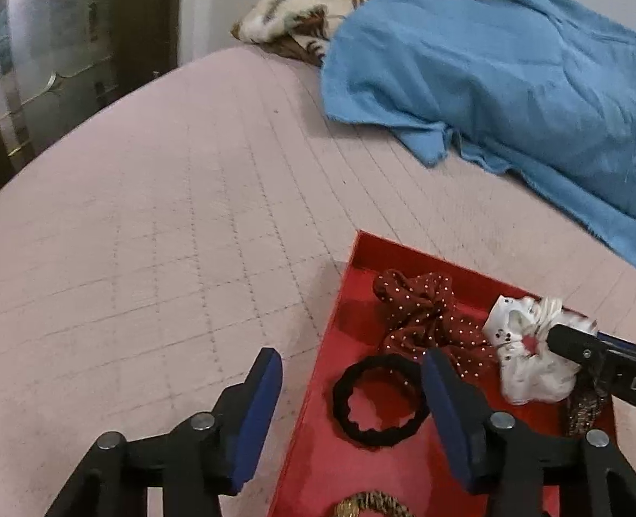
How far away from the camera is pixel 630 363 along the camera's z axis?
0.09m

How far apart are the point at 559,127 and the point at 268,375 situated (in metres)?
0.50

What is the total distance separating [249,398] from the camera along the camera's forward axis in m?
0.09

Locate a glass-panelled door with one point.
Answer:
[47,29]

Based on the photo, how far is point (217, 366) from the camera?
0.19m

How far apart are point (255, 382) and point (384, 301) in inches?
4.62

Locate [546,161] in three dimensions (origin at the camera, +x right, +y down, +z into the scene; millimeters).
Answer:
(340, -152, 403)

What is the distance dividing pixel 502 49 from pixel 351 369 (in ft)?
1.72

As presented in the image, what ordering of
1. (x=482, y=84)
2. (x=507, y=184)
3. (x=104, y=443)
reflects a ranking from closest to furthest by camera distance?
(x=104, y=443) → (x=482, y=84) → (x=507, y=184)

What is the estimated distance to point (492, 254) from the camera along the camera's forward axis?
305mm

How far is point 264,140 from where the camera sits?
1.210ft

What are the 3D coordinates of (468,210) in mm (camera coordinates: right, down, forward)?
(169, -56, 348)

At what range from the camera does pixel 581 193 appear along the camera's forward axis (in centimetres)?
39.2

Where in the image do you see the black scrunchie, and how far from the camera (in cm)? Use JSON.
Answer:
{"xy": [381, 408], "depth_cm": 18.5}

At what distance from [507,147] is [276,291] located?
1.344 feet

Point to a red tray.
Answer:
(343, 297)

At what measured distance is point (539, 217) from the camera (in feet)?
1.22

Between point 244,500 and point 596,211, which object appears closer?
point 244,500

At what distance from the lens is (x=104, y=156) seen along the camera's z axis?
0.32m

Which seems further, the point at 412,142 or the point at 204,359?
the point at 412,142
